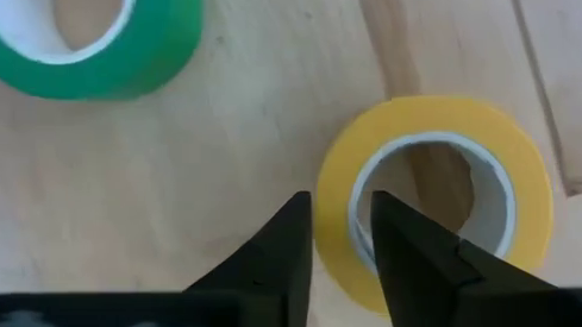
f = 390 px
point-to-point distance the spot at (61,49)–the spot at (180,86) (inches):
1.5
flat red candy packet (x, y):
Not visible.
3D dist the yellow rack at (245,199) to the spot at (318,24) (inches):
Not in view.
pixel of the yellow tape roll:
(494,149)
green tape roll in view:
Y.
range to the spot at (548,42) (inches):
4.3
